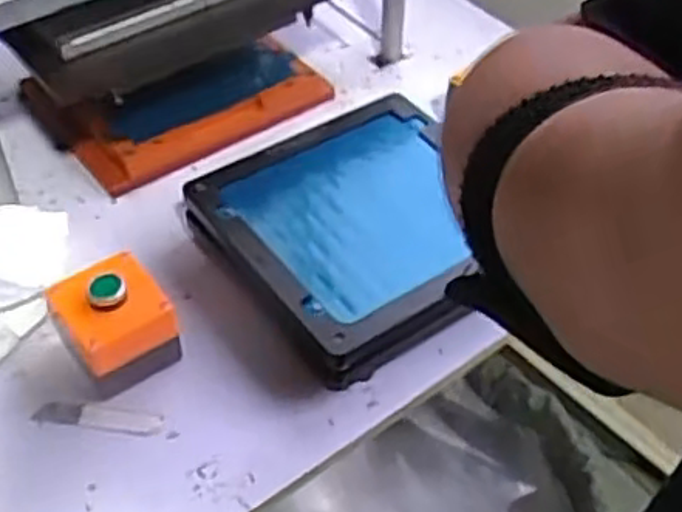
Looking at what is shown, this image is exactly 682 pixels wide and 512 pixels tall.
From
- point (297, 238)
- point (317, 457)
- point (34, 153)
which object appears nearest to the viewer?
point (317, 457)

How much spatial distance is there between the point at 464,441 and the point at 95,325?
1.728 feet

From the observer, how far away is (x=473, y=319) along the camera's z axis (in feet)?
2.386

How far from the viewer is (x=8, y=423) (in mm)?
663

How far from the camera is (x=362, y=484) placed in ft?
3.264

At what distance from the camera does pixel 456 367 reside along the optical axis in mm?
704

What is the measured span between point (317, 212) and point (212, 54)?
0.190m

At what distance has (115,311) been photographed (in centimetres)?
65.3

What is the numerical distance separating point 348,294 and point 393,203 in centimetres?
11.2

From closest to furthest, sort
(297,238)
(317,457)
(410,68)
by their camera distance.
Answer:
(317,457) < (297,238) < (410,68)

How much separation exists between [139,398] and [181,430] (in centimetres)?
4.2

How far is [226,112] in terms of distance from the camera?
86.6 cm

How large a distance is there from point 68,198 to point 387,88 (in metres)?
0.349

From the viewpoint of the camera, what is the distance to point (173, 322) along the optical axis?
0.668 m

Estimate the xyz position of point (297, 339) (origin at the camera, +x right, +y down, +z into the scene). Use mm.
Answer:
(-35, 67, 729)

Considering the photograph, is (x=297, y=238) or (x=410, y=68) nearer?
(x=297, y=238)

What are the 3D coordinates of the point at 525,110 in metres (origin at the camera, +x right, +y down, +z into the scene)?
(0.046, -0.037, 0.229)

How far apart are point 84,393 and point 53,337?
0.057 metres

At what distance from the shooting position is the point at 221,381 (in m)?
0.695

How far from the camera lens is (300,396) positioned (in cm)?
69.2

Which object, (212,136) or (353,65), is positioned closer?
(212,136)

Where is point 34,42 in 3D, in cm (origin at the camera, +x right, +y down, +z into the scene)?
(-24.2, -16.8, 71.5)

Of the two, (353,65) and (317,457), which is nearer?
(317,457)
